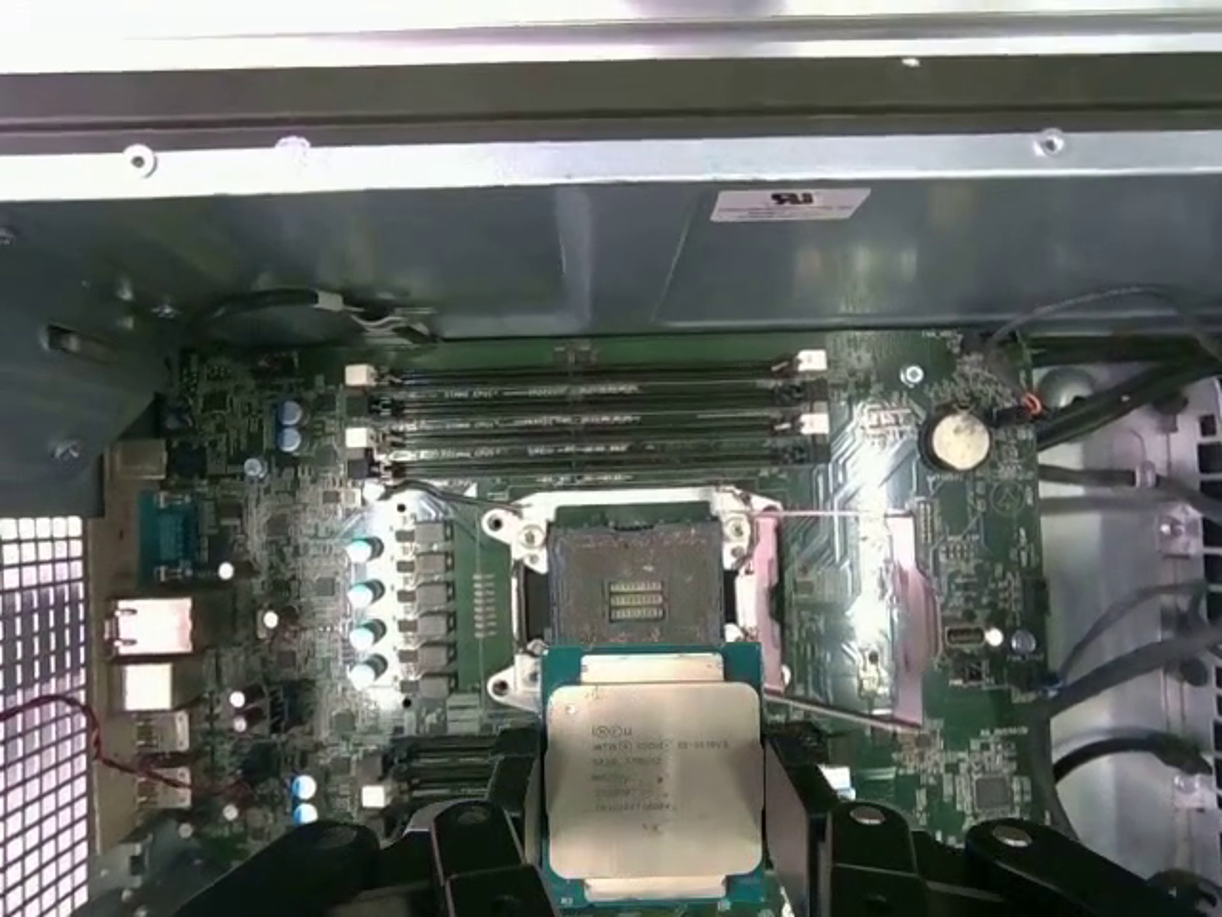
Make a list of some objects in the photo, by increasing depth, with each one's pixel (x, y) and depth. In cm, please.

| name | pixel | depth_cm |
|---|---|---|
| metal CPU socket | [655, 789] | 14.6 |
| red wire | [94, 730] | 22.1 |
| cylindrical capacitor | [249, 719] | 24.7 |
| cylindrical capacitor | [304, 788] | 24.8 |
| cylindrical capacitor | [251, 694] | 24.9 |
| cylindrical capacitor | [363, 637] | 25.1 |
| cylindrical capacitor | [363, 595] | 25.1 |
| cylindrical capacitor | [367, 671] | 25.1 |
| cylindrical capacitor | [363, 549] | 25.2 |
| cylindrical capacitor | [289, 440] | 25.2 |
| cylindrical capacitor | [291, 413] | 25.3 |
| green computer motherboard | [335, 495] | 26.0 |
| black cable | [1179, 753] | 27.1 |
| black cable | [1083, 417] | 27.5 |
| black cable | [1125, 606] | 27.8 |

